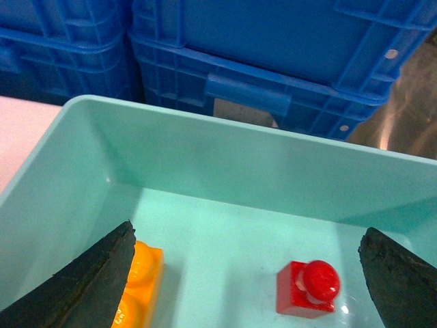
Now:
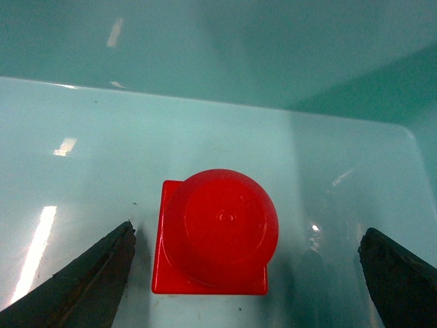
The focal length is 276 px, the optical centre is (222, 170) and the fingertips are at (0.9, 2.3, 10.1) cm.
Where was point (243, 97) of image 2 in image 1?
[311, 213]
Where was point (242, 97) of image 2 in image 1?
[310, 213]
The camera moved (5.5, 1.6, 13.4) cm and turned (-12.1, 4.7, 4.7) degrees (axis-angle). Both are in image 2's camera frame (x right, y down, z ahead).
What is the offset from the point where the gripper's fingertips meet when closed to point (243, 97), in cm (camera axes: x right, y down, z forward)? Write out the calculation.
In image 1: (311, 213)
Lens distortion: small
With the camera's turn undone = (311, 213) rotated by (12.1, -4.7, -4.7) degrees = (287, 148)
Parallax in y = 148 − 97 = 51 px
Pixels from centre = 148 − 170 = -22 px
Depth = (focal length × move down − pixels from centre × move ahead) / parallax = (276 × 1.6 − (-22) × 13.4) / 51 = (441.6 − (-294.8)) / 51 = 736.4 / 51 = 14.4 cm
Right of the camera = (x − centre x) × depth / focal length = (243 − 222) × 14.4 / 276 = 1.1 cm
Down from the camera = (y − centre y) × depth / focal length = (97 − 170) × 14.4 / 276 = -3.8 cm
Offset = (right, down, depth) − fingertips = (1.1, -3.8, 14.4) − (0.9, 2.3, 10.1) = (0.2, -6.1, 4.3) cm
If I closed now, would that point be between the fingertips? no
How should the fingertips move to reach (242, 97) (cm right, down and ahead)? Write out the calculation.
In image 1: (310, 213)
Lens distortion: small
With the camera's turn undone = (310, 213) rotated by (12.1, -4.7, -4.7) degrees = (286, 148)
Parallax in y = 148 − 97 = 51 px
Pixels from centre = 148 − 170 = -22 px
Depth = (focal length × move down − pixels from centre × move ahead) / parallax = (276 × 1.6 − (-22) × 13.4) / 51 = (441.6 − (-294.8)) / 51 = 736.4 / 51 = 14.4 cm
Right of the camera = (x − centre x) × depth / focal length = (242 − 222) × 14.4 / 276 = 1.0 cm
Down from the camera = (y − centre y) × depth / focal length = (97 − 170) × 14.4 / 276 = -3.8 cm
Offset = (right, down, depth) − fingertips = (1.0, -3.8, 14.4) − (0.9, 2.3, 10.1) = (0.1, -6.1, 4.3) cm
If I closed now, would that point be between the fingertips? no
